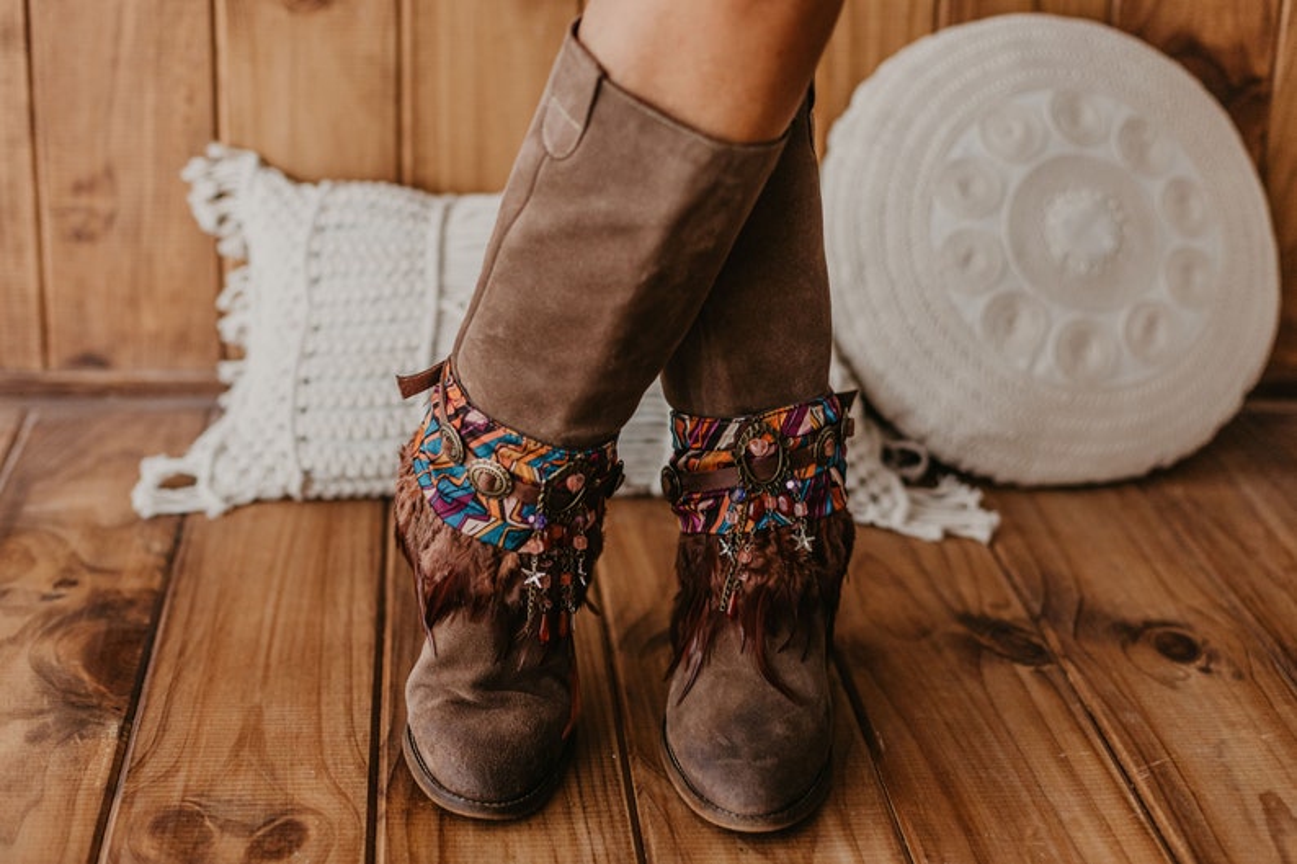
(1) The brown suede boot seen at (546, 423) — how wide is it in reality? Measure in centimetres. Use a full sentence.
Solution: The brown suede boot seen at (546, 423) is approximately 11.1 cm in width.
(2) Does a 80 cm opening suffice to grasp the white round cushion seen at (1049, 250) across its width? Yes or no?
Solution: Yes
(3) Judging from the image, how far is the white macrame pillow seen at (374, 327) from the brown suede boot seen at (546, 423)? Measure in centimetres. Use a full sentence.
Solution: The white macrame pillow seen at (374, 327) and the brown suede boot seen at (546, 423) are 40.0 cm apart.
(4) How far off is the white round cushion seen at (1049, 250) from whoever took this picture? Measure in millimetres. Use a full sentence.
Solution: The white round cushion seen at (1049, 250) lies at roughly 1539 mm from the camera.
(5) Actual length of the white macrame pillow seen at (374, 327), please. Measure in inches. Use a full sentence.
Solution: The estimate for the length of the white macrame pillow seen at (374, 327) is 22.2 in.
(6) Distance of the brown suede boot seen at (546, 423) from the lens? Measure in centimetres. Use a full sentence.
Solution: The estimated depth of the brown suede boot seen at (546, 423) from the camera is 111.9 cm.
